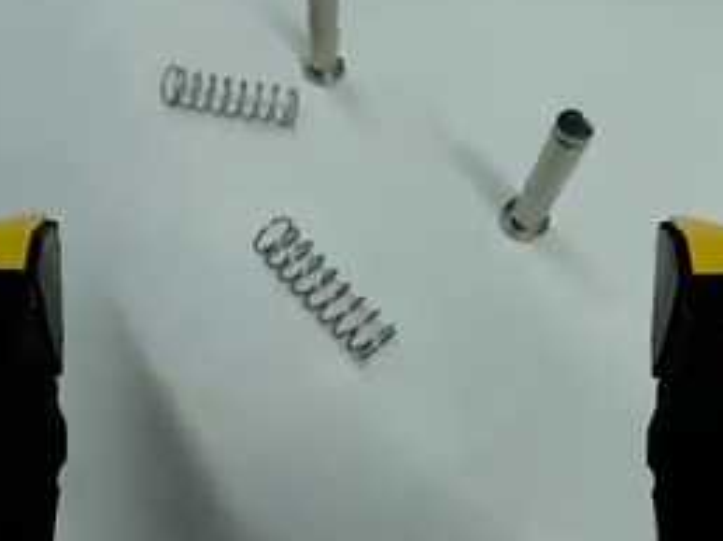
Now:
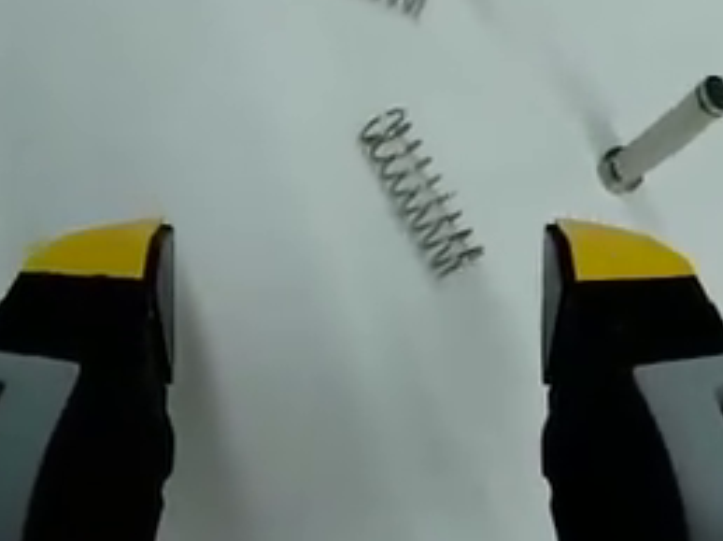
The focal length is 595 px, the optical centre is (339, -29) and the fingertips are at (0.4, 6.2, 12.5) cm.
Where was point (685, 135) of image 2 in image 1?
[562, 173]
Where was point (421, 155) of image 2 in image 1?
[316, 254]
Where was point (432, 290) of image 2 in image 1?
[357, 373]
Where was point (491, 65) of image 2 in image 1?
[370, 156]
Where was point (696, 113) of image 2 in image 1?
[560, 151]
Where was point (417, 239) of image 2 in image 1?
[330, 330]
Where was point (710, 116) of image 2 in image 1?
[574, 149]
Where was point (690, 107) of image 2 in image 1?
[553, 147]
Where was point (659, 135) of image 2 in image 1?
[540, 180]
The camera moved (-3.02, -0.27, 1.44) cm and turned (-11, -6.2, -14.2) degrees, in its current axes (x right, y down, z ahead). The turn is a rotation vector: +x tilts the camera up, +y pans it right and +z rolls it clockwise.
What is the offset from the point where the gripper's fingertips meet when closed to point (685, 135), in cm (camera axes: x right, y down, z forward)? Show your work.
Match in image 1: (562, 173)
Lens distortion: too large to triangulate
Depth by eye ~ 14.3 cm
Right of the camera ~ 9.7 cm
Down from the camera ~ 4.7 cm
Offset = (right, down, depth) - fingertips = (9.7, 4.7, 14.3) - (0.4, 6.2, 12.5) = (9.3, -1.5, 1.8) cm
If I closed now, would that point be between the fingertips? no
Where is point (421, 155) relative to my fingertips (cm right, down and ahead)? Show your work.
Match in image 1: (316, 254)
Lens distortion: too large to triangulate
Depth by eye ~ 17.5 cm
Right of the camera ~ 2.5 cm
Down from the camera ~ 5.7 cm
Offset = (right, down, depth) - fingertips = (2.5, 5.7, 17.5) - (0.4, 6.2, 12.5) = (2.1, -0.5, 5.0) cm
If I closed now, would that point be between the fingertips? no
